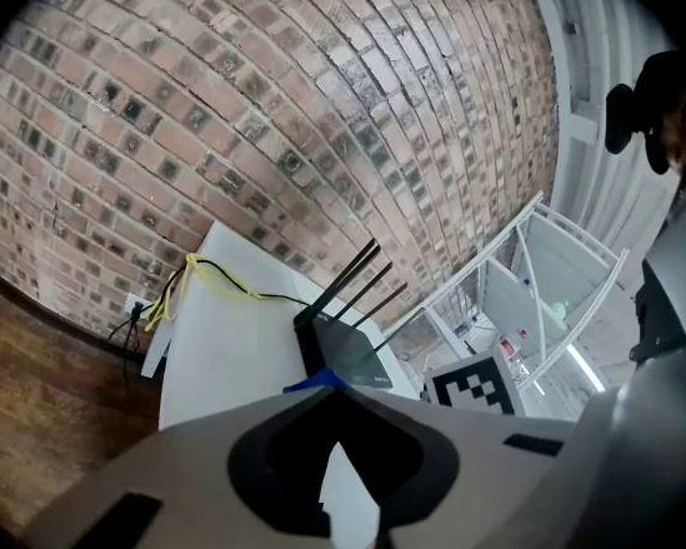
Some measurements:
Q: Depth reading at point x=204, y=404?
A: 0.134 m
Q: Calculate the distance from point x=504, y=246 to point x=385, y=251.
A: 1.028 m
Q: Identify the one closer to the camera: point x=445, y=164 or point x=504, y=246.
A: point x=445, y=164
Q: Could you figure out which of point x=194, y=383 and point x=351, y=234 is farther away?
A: point x=351, y=234
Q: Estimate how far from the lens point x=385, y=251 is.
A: 0.685 m
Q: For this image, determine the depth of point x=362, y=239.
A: 0.612 m
